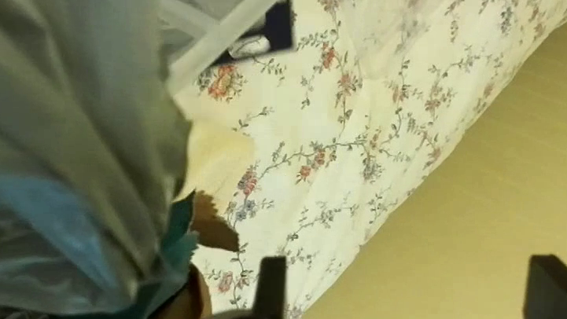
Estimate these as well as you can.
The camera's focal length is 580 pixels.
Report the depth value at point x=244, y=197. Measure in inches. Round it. About 27 inches
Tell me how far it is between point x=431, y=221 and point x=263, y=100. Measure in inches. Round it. About 30 inches
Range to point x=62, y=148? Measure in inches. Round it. About 3 inches
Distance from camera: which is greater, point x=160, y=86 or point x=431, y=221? Point x=431, y=221
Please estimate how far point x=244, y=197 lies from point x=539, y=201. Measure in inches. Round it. About 35 inches
